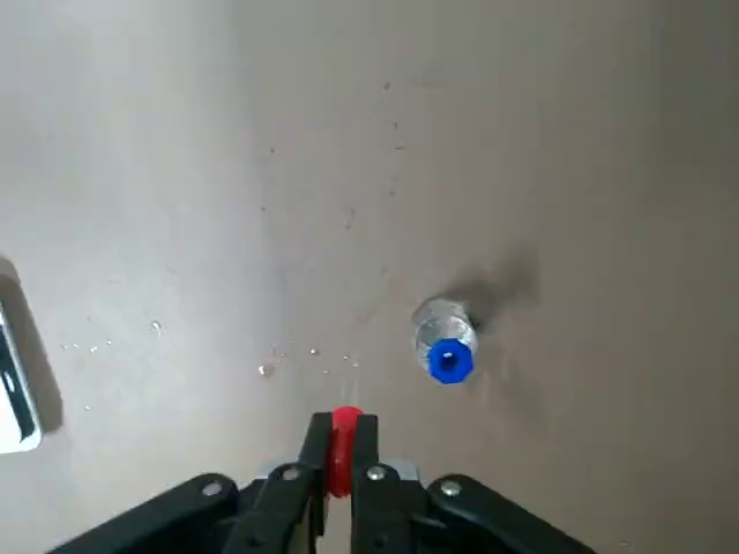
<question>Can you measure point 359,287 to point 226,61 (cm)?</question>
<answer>24.2 cm</answer>
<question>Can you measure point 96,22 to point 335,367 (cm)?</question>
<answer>39.2 cm</answer>
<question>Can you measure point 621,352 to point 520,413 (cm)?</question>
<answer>11.9 cm</answer>
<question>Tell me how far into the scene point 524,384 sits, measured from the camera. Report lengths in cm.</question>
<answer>45.9 cm</answer>
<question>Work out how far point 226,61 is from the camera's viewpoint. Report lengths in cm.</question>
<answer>40.4 cm</answer>
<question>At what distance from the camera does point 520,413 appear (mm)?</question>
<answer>466 mm</answer>
